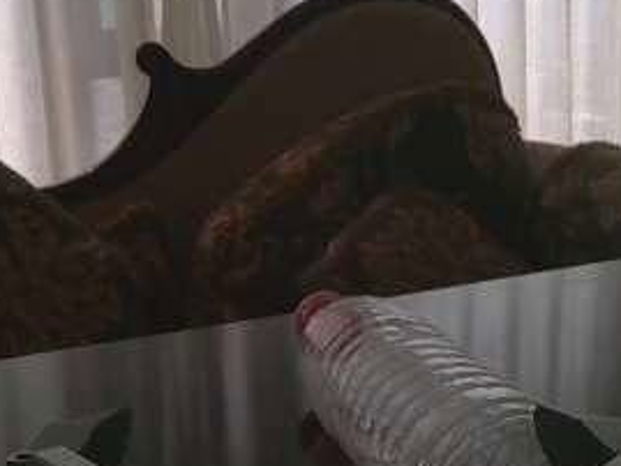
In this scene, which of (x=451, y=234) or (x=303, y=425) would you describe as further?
(x=451, y=234)

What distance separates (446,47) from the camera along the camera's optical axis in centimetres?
193.6

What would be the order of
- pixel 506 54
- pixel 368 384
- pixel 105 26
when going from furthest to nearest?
pixel 506 54 > pixel 105 26 > pixel 368 384

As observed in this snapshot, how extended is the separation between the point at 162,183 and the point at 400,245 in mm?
498

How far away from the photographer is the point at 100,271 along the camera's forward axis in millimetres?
1405

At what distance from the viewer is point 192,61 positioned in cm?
236.1

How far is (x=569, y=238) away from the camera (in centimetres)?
164.3

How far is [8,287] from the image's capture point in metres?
1.336

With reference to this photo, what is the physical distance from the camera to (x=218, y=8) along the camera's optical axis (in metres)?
2.384

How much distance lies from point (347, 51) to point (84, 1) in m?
0.779

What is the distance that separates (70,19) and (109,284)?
1073 mm

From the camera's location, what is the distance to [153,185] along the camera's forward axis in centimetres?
174.4

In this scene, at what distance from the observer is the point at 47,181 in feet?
7.408

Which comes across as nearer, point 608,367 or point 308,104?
point 608,367

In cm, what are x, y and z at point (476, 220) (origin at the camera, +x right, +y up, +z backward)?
(29.7, 2.5, -164.0)

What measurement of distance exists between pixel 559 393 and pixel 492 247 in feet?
3.876

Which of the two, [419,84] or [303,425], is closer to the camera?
[303,425]

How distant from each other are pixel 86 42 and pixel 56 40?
7.6cm

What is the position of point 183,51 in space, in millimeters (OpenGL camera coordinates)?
(-330, 472, -2339)

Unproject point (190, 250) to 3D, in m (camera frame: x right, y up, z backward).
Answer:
(-0.214, -0.029, -1.612)

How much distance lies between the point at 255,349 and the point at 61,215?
997 mm

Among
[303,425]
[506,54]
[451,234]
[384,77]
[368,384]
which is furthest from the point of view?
[506,54]

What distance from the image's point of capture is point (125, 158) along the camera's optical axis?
5.760 feet
